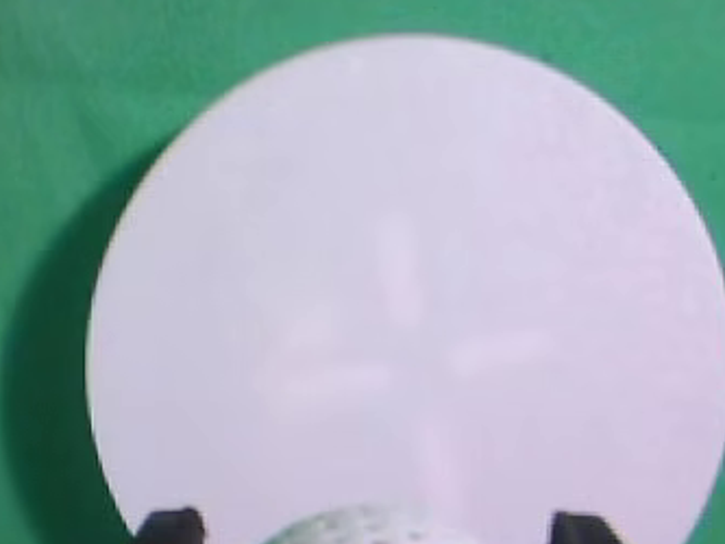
(1) Estimate depth: the spot at x=643, y=257. (in centimeters)
Solution: around 20.1 cm
(2) Check whether the distance from the camera to the spot at x=723, y=477 is below 9 cm. (Y/N)
Solution: N
(3) distance camera the spot at x=623, y=96
(in centimeters)
Solution: around 20.7 cm
(4) Tell me the distance between the camera and the spot at x=721, y=477. (in centimeters)
Solution: around 20.0 cm
(5) Depth to the spot at x=482, y=266, please. (in centimeters)
Solution: around 20.1 cm
(6) Compute the depth of the spot at x=571, y=505 in camera coordinates. (in centimeters)
Solution: around 19.8 cm
